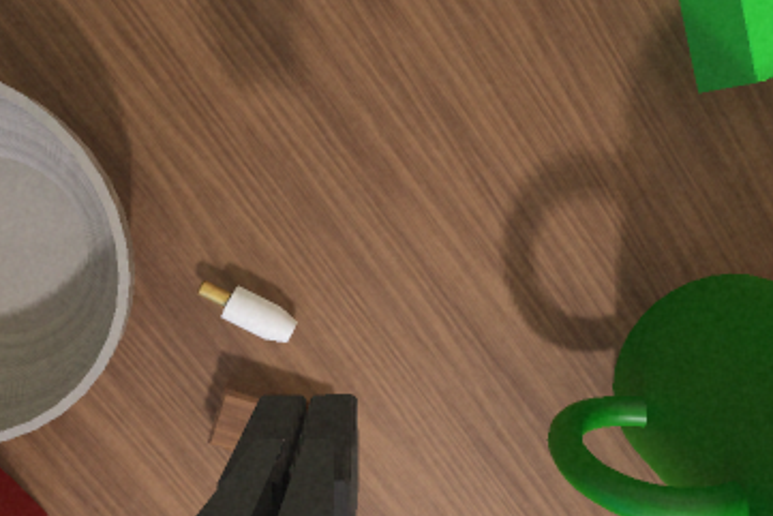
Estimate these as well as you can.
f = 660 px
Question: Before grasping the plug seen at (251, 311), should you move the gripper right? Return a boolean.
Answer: false

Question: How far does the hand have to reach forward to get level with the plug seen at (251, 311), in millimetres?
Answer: 84

